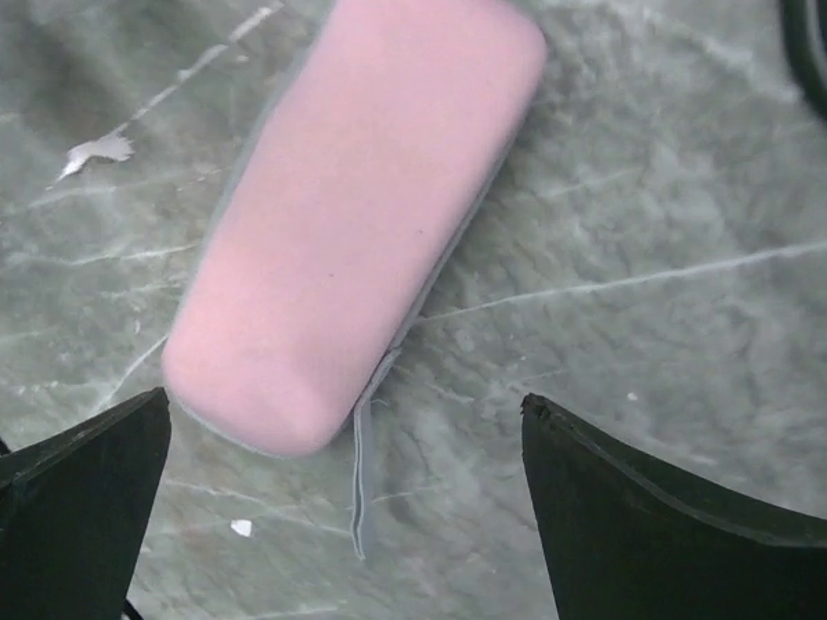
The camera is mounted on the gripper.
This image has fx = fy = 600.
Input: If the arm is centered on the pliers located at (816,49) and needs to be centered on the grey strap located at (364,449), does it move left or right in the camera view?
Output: left
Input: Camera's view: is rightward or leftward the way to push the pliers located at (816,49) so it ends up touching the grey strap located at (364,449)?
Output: leftward
